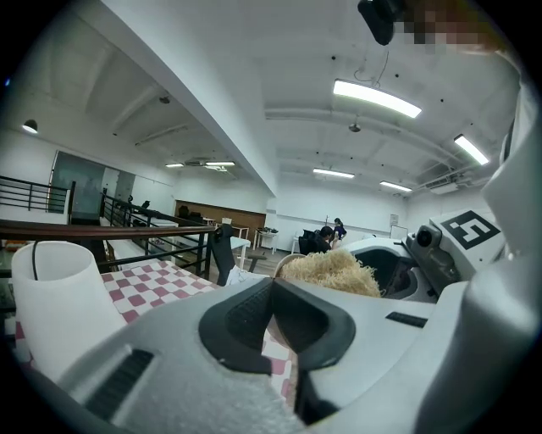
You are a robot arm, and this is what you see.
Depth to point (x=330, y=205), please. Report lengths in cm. 470.8 cm.
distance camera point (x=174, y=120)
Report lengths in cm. 259.0 cm.
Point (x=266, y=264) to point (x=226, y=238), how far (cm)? 223.3 cm.
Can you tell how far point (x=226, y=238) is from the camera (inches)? 56.5 in.
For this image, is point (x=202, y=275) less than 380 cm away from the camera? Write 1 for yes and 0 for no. 1
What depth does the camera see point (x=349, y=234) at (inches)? 179.0 in.
